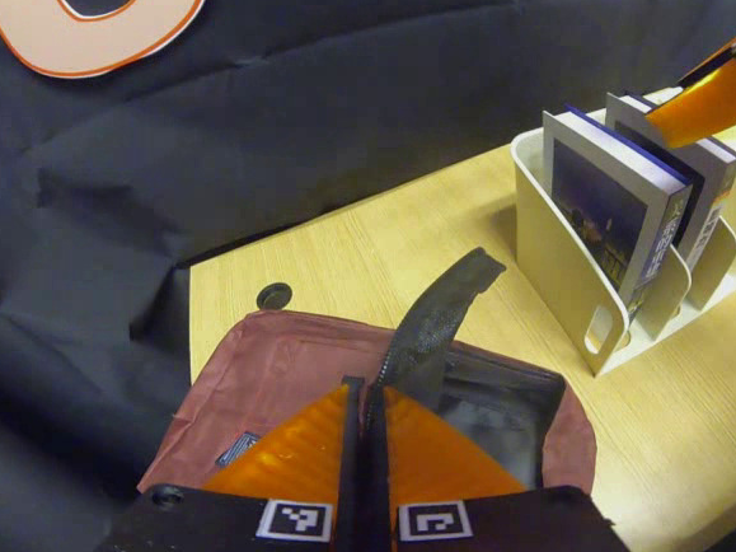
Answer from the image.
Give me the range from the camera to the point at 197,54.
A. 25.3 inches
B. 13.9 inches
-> B
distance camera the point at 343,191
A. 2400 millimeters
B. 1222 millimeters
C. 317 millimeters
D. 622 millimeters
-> D
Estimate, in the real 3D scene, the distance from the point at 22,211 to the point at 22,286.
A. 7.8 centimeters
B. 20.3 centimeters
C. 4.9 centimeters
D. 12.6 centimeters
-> D
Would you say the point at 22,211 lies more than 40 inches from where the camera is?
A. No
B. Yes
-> A
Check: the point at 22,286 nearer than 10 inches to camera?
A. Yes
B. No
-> B
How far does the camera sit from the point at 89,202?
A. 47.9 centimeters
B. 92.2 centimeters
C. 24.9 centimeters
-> A
